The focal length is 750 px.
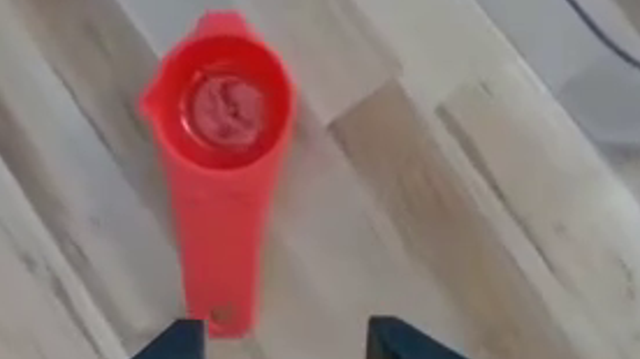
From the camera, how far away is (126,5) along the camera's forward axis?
35.0cm

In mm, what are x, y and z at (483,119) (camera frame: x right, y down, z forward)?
(70, -26, 344)

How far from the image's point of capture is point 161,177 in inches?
13.43

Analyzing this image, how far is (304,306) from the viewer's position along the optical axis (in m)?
0.335

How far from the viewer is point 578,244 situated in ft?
1.108

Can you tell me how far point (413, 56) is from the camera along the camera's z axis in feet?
1.139

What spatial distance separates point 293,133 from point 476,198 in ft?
0.280

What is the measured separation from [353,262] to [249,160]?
0.066m

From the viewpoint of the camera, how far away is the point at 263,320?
334 mm

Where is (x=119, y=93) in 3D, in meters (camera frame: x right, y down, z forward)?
(-0.094, -0.040, 0.345)

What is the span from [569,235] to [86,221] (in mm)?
214

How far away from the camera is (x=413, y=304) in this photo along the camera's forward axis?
1.099 feet

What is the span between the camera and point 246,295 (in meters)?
0.323

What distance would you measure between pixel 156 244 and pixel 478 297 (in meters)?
0.145

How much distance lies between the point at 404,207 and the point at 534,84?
0.255 ft

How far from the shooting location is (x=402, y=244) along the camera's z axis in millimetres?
338

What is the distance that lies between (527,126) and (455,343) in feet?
0.328

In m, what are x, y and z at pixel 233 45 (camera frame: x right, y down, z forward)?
(-0.037, -0.056, 0.316)
